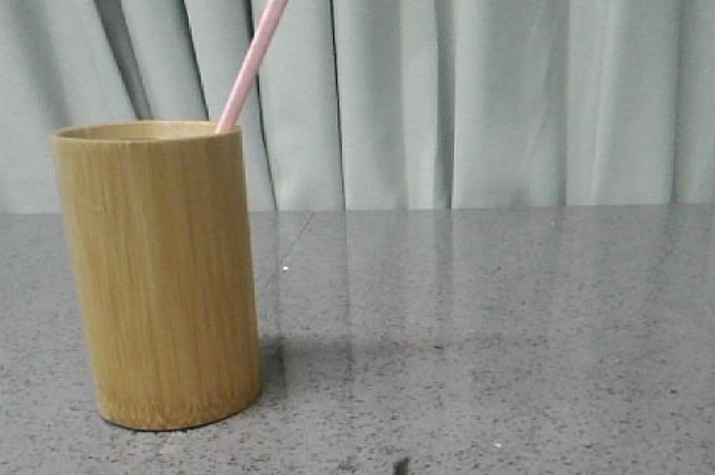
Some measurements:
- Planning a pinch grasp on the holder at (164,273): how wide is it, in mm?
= 76
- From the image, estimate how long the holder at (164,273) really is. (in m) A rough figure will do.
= 0.15
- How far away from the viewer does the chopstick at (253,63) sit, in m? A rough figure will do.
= 0.33
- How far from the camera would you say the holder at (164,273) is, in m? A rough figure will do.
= 0.32
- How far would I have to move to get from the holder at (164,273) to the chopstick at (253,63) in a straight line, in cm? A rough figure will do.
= 10
